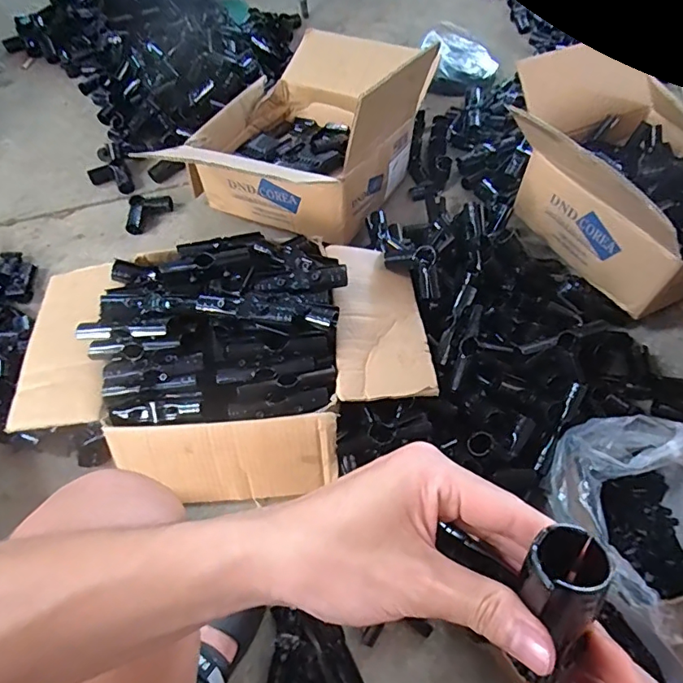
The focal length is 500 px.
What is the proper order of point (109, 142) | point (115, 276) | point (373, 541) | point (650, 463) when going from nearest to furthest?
point (373, 541) → point (650, 463) → point (115, 276) → point (109, 142)

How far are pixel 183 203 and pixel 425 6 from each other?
0.96 m

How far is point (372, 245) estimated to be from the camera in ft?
2.83

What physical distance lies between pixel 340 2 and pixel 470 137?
2.166 ft

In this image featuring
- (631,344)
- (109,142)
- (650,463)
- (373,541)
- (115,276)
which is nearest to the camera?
(373,541)

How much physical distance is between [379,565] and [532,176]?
84.9cm

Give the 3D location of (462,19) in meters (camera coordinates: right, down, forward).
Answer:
(0.330, -0.880, 1.355)

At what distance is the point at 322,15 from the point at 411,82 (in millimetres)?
726

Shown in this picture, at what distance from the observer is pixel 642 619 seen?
547 millimetres

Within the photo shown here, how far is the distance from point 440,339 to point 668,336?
1.388ft

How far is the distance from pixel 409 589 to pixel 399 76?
30.47 inches

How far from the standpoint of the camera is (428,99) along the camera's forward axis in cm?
111.6

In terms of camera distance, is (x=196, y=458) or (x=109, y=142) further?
(x=109, y=142)

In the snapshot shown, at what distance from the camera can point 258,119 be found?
1.02 metres

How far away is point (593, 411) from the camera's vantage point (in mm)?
677

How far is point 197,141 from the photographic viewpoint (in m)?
0.89

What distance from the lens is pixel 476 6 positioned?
137.8cm

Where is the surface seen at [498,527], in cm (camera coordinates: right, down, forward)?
(6.8, 8.1, 21.5)

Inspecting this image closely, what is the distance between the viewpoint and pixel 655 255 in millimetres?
732

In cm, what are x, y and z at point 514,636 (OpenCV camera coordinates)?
(6.7, 11.4, 19.2)

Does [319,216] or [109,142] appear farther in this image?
[109,142]

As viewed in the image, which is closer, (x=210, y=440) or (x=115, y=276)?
(x=210, y=440)

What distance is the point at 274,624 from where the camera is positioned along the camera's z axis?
2.071 feet
